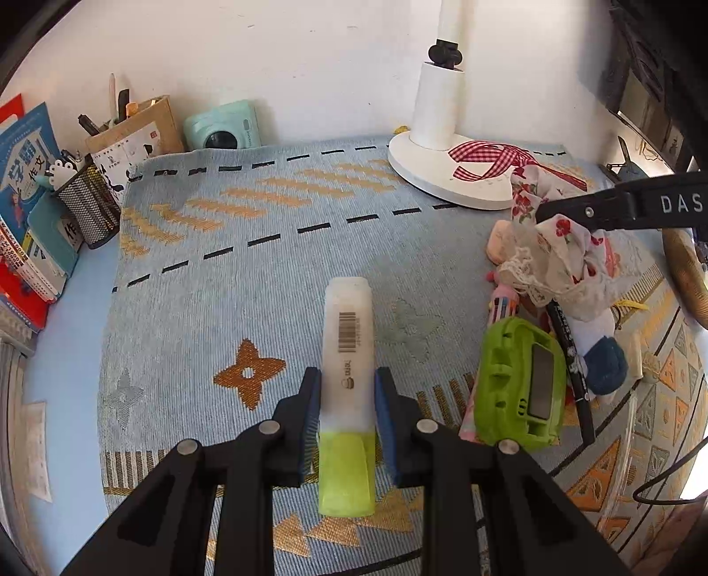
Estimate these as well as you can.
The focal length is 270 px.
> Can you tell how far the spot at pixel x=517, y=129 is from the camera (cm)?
31.4 cm.
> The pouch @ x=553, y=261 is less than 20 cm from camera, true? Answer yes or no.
Yes.
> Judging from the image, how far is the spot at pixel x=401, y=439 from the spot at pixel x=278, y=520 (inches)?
3.6 in.
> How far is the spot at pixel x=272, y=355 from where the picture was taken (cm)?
15.4 cm.
